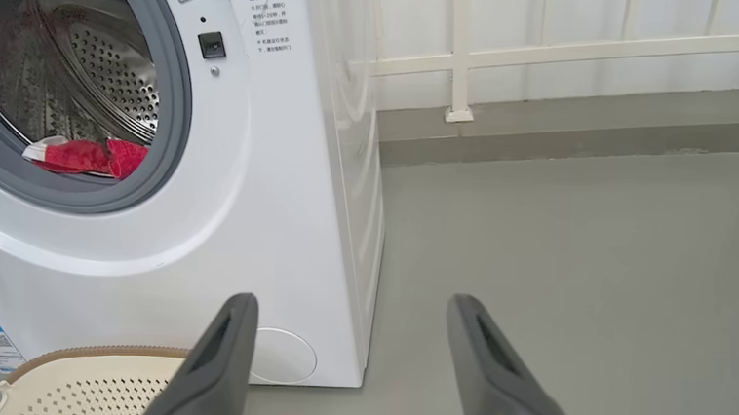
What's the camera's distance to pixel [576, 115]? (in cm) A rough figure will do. 136 centimetres
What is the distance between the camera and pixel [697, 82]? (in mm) 1448 millimetres
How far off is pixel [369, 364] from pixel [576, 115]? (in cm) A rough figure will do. 98 centimetres
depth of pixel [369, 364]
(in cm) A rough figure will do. 72 centimetres
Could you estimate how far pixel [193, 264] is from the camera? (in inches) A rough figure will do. 22 inches
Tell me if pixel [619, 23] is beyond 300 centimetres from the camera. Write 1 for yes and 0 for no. 0
